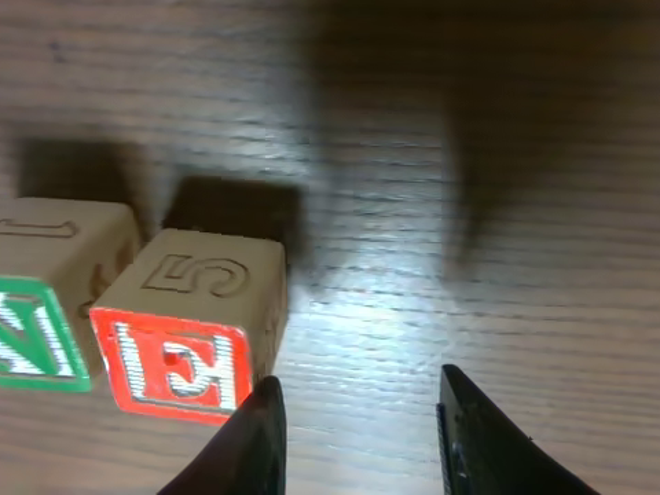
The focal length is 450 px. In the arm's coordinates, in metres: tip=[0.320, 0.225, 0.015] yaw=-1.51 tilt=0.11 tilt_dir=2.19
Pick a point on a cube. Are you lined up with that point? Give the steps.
Cube: pixel (10, 283)
Spot straight below the gripper: (357, 332)
Offset right in the image ≈ -0.060 m
Offset up in the image ≈ 0.031 m
Image right, in the arm's axes = (cos(yaw), sin(yaw)) = (cos(-1.51), sin(-1.51)) = (0.061, -0.998)
Image up, in the arm's axes = (-sin(yaw), cos(yaw)) = (0.998, 0.061)
Move = offset right × image right + offset up × image up = -0.060 × (0.061, -0.998) + 0.031 × (0.998, 0.061) = (0.027, 0.062) m
New position = tip + move = (0.320, 0.225) + (0.027, 0.062) = (0.347, 0.287) m
Distance to move = √(0.027² + 0.062²) = 0.068 m
Lined up (within 0.02 m)? 0.068 ≥ 0.02, so no
